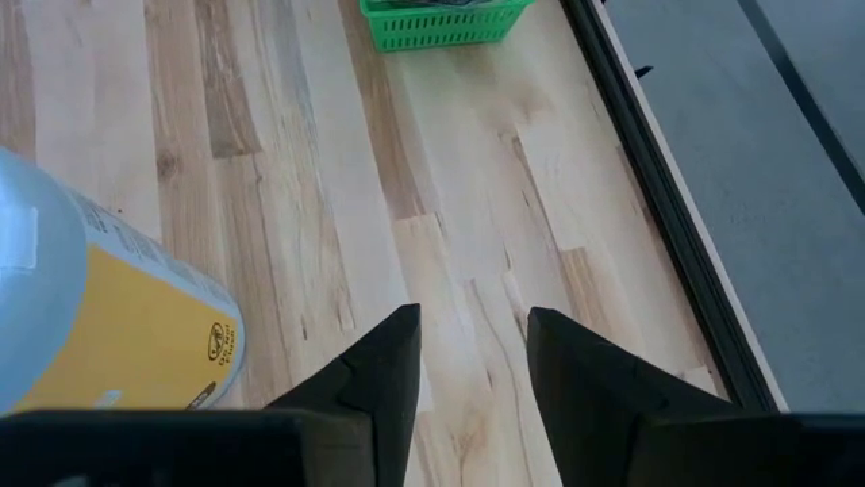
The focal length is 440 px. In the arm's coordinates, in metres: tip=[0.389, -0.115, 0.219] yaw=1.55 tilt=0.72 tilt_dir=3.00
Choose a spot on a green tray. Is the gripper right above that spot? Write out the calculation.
Green tray: at (415, 27)
Where the gripper would land: (414, 378)
Error right in the image ≈ -0.008 m
Error up in the image ≈ 0.293 m
Image right, in the arm's axes = (cos(yaw), sin(yaw)) = (cos(1.55), sin(1.55)) = (0.021, 1.000)
Image up, in the arm's axes = (-sin(yaw), cos(yaw)) = (-1.000, 0.021)
Move = error right * image right + error up * image up = -0.008 * (0.021, 1.000) + 0.293 * (-1.000, 0.021) = (-0.293, -0.002) m
New position = tip + move = (0.389, -0.115) + (-0.293, -0.002) = (0.096, -0.117) m
Length of the move = sqrt((-0.293)^2 + (-0.002)^2) = 0.293 m
Lined up (within 0.02 m)? 0.293 >= 0.02, so no
